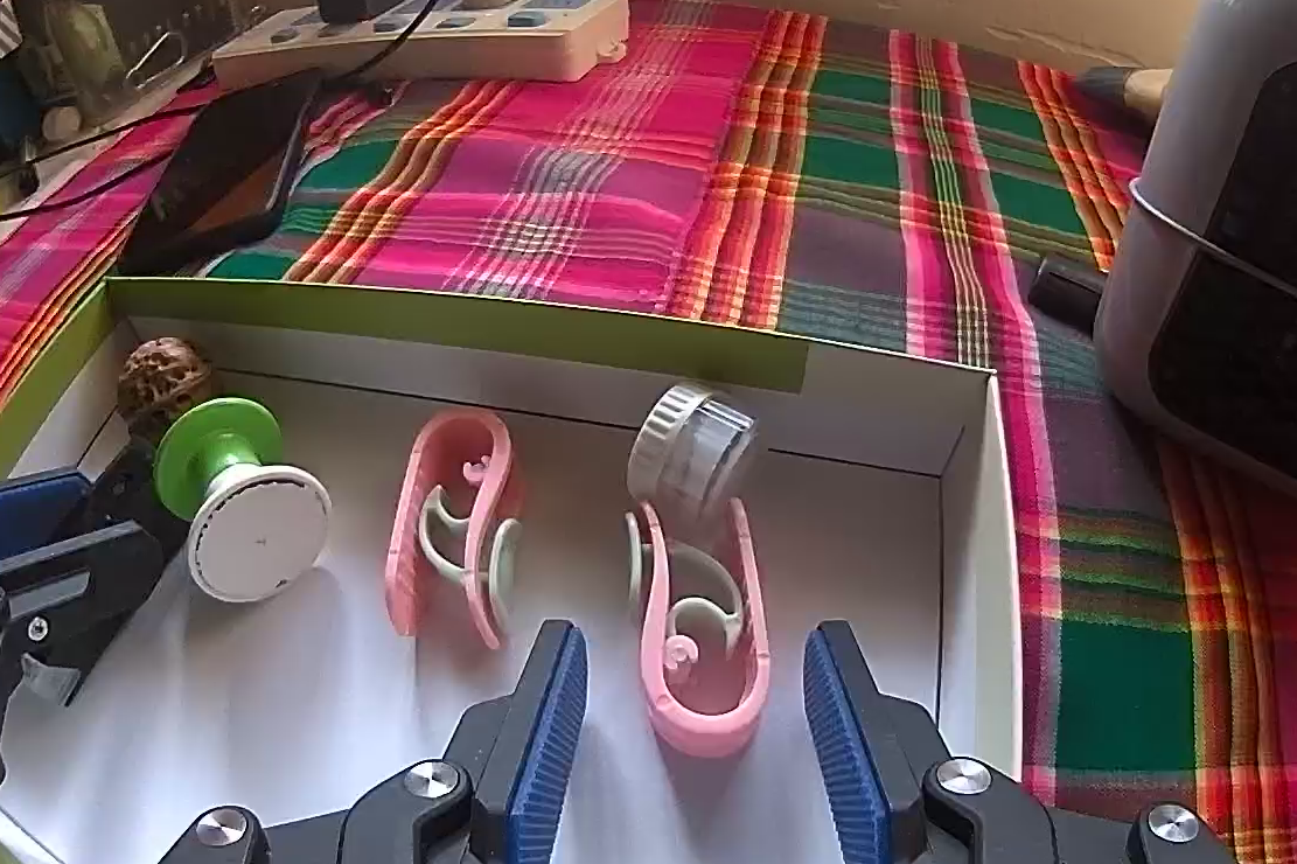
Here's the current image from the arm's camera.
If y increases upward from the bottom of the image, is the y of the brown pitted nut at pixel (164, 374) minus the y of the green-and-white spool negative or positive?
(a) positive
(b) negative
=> a
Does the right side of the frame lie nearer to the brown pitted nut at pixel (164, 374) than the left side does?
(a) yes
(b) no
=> b
